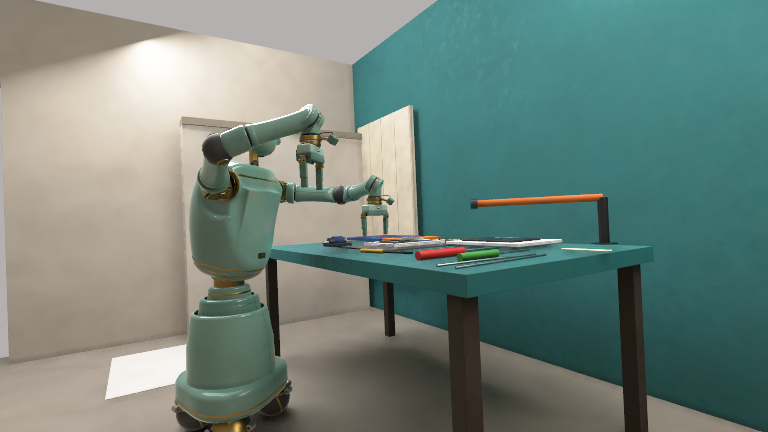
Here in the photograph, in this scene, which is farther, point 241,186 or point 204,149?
point 241,186

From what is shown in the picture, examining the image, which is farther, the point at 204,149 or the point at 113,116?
the point at 113,116

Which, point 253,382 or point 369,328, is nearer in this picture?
point 253,382

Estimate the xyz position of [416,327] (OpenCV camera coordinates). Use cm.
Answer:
(26.7, 91.8, 321.2)

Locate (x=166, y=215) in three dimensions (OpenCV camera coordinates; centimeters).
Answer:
(-181.3, -0.4, 325.3)

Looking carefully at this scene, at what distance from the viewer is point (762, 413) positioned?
5.028 ft

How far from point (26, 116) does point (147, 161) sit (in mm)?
789

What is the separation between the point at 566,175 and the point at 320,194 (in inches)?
54.04

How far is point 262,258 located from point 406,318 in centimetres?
210.8

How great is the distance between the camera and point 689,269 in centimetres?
172.0

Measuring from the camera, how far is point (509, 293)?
8.377 ft

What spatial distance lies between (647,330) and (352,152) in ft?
9.32

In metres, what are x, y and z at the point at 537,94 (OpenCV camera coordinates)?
(0.918, -0.727, 2.335)

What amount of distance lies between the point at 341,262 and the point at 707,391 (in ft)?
5.47

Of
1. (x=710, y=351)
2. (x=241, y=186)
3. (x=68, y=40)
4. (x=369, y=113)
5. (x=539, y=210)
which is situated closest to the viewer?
(x=241, y=186)

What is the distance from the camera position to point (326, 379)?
2.23 meters

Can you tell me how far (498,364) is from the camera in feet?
7.68

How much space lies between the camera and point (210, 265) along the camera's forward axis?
155.7 cm

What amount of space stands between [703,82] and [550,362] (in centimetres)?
162.2

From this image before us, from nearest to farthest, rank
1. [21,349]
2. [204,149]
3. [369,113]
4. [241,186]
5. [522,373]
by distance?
[204,149], [241,186], [522,373], [21,349], [369,113]

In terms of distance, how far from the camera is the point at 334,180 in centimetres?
379.5

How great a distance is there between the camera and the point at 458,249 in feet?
4.65

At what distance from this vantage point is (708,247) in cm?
166.1
